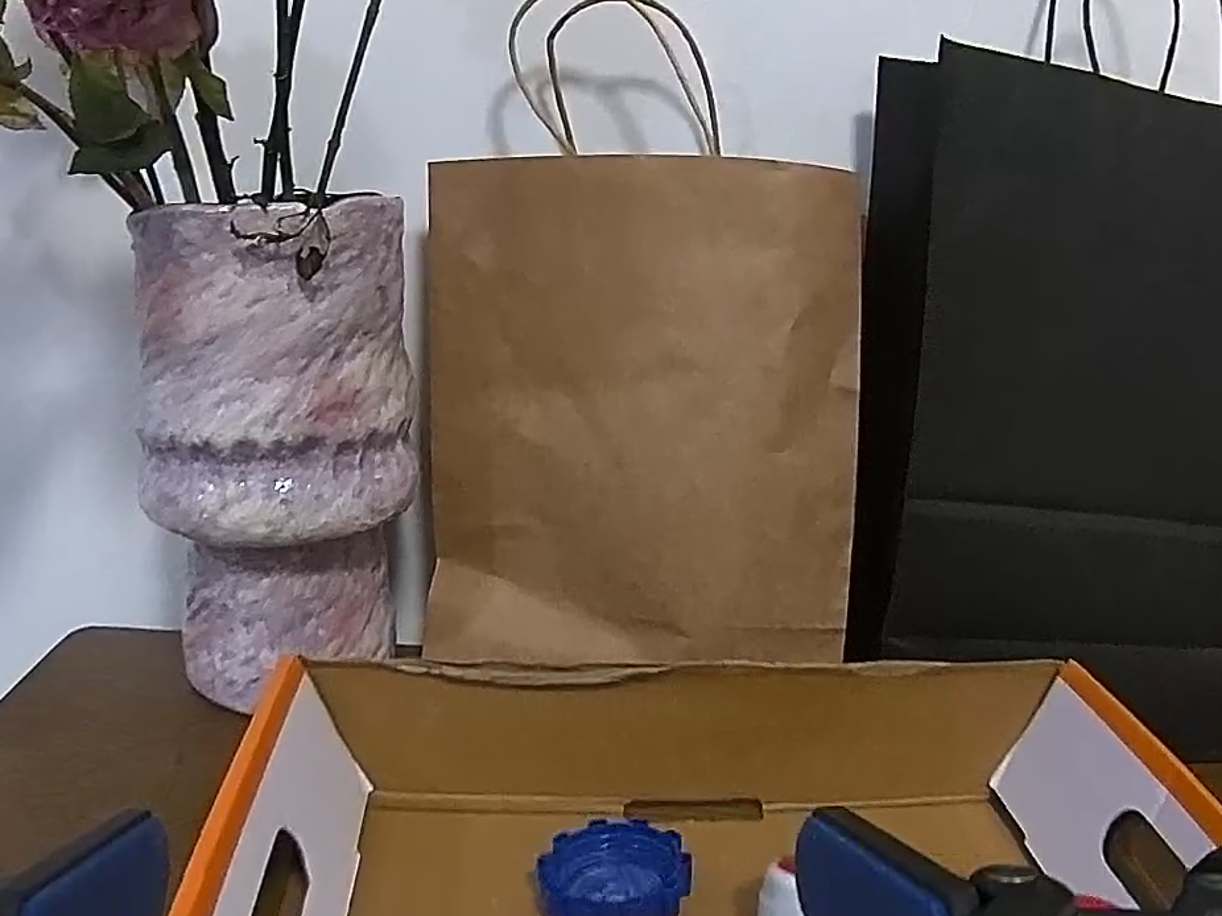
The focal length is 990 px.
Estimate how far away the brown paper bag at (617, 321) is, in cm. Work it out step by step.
True size ≈ 20.4 cm
Edge pixels: (429, 321), (858, 323)
Size in pixels = √((858 - 429)² + (323 - 321)²) = 429 px
Distance from the camera = focal length × true size / size in pixels = 990 × 20.4 / 429 = 47.1 cm
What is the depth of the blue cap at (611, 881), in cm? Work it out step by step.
True size ≈ 5.4 cm
Edge pixels: (536, 881), (690, 881)
Size in pixels = 690 - 536 = 154 px
Distance from the camera = focal length × true size / size in pixels = 990 × 5.4 / 154 = 34.7 cm
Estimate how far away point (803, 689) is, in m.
0.377
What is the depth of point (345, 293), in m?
0.397
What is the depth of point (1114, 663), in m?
0.405
